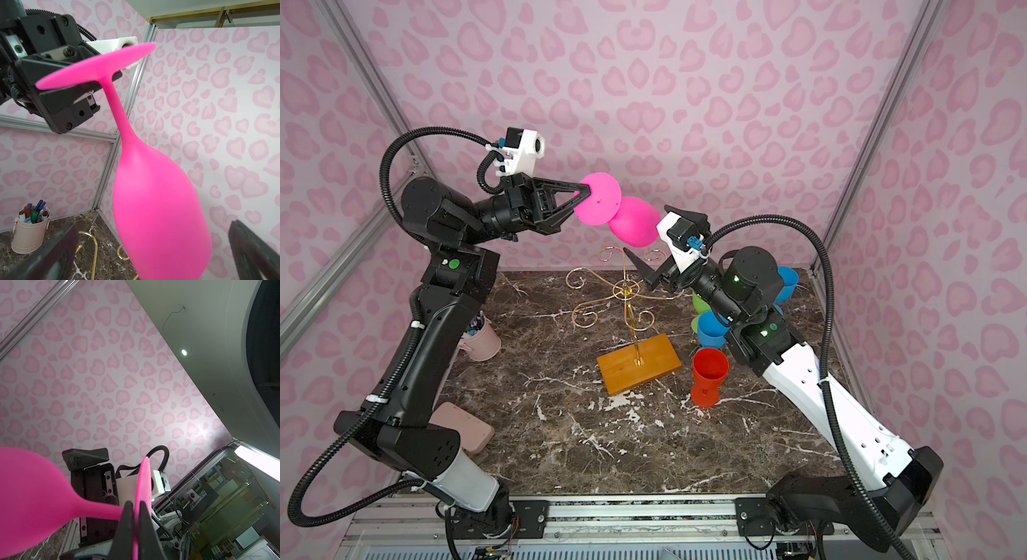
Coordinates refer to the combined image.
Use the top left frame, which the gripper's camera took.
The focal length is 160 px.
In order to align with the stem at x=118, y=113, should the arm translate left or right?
Left.
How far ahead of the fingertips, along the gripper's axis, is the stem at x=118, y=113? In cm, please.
Around 4.4 cm.
